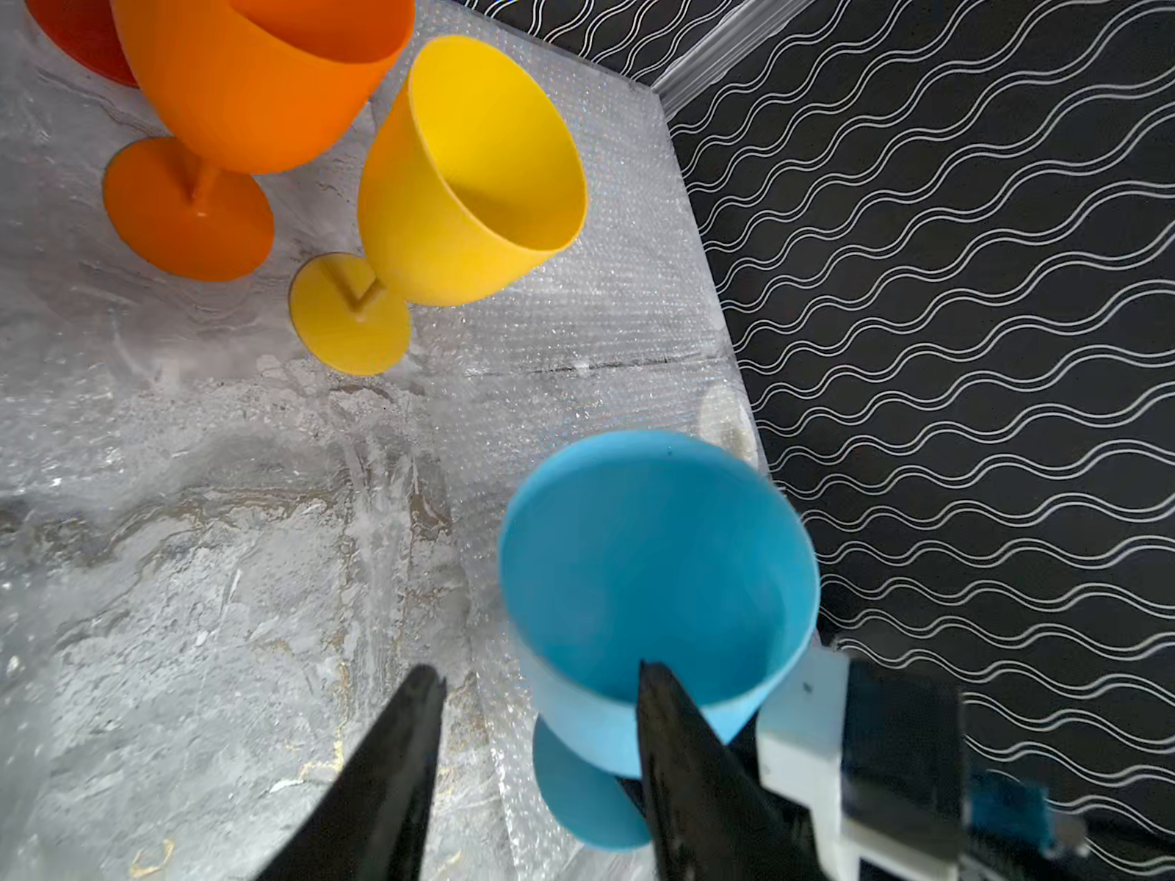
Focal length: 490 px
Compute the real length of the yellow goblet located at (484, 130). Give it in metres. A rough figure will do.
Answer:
0.18 m
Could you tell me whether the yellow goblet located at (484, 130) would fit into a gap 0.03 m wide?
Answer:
Nope
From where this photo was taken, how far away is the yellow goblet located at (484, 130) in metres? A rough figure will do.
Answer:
0.22 m
